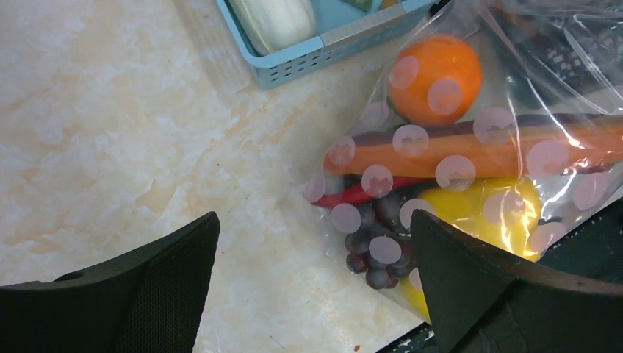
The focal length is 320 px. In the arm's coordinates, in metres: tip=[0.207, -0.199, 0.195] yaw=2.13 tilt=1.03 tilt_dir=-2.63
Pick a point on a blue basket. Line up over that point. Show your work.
Blue basket: pixel (351, 29)
Spot straight below the gripper: (301, 223)
Gap right in the image: about 0.036 m
Gap up in the image: about 0.161 m
Image right, in the arm's axes = (cos(yaw), sin(yaw)) = (cos(2.13), sin(2.13)) = (-0.531, 0.848)
Image up, in the arm's axes = (-sin(yaw), cos(yaw)) = (-0.848, -0.531)
Move = gap right * image right + gap up * image up = 0.036 * (-0.531, 0.848) + 0.161 * (-0.848, -0.531) = (-0.156, -0.055) m
Target = tip + move = (0.207, -0.199) + (-0.156, -0.055) = (0.051, -0.254) m
Length of the move = sqrt((-0.156)^2 + (-0.055)^2) = 0.165 m
Lined up before the move (within 0.02 m)? 0.165 >= 0.02, so no
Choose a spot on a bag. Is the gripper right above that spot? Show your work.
Bag: pixel (481, 143)
Spot straight below the gripper: (301, 223)
Gap right in the image: about 0.115 m
Gap up in the image: about 0.053 m
Image right, in the arm's axes = (cos(yaw), sin(yaw)) = (cos(2.13), sin(2.13)) = (-0.531, 0.848)
Image up, in the arm's axes = (-sin(yaw), cos(yaw)) = (-0.848, -0.531)
Move = gap right * image right + gap up * image up = 0.115 * (-0.531, 0.848) + 0.053 * (-0.848, -0.531) = (-0.106, 0.069) m
Target = tip + move = (0.207, -0.199) + (-0.106, 0.069) = (0.101, -0.130) m
Length of the move = sqrt((-0.106)^2 + 0.069^2) = 0.126 m
Lined up (within 0.02 m)? 0.126 >= 0.02, so no
